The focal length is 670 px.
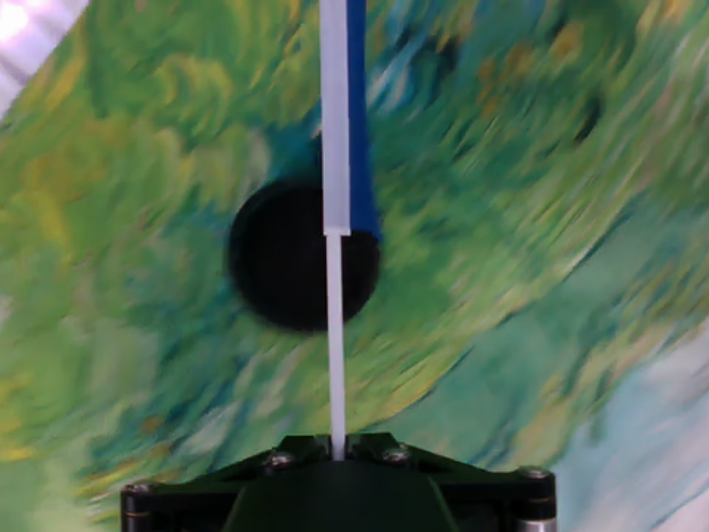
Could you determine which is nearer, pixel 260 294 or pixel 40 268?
pixel 260 294

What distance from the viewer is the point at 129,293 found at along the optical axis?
0.46 meters

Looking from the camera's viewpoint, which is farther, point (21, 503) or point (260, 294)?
point (21, 503)

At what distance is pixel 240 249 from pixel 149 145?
0.412 ft

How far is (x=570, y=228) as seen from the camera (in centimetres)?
47.0

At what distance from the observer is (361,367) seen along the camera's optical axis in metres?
0.47

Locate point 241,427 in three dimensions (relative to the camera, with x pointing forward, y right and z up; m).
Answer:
(0.469, -0.080, -0.114)

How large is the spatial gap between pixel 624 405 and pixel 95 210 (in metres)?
0.40

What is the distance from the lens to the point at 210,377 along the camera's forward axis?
0.47 meters

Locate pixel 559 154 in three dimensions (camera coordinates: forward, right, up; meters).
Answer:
(0.466, 0.141, 0.077)

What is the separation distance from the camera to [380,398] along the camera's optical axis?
47.2cm

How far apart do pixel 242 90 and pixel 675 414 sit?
381 millimetres

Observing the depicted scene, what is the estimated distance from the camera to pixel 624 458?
0.48 m

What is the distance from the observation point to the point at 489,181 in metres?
0.47

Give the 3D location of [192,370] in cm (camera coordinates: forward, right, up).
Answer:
(46.6, -11.4, -7.3)

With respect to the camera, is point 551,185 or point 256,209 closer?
point 256,209

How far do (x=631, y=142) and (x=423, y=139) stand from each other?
0.471ft

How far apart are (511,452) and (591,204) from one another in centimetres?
18.4

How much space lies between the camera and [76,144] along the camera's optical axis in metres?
0.46

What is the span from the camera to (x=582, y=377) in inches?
18.79

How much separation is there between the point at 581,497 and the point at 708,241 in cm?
20.2
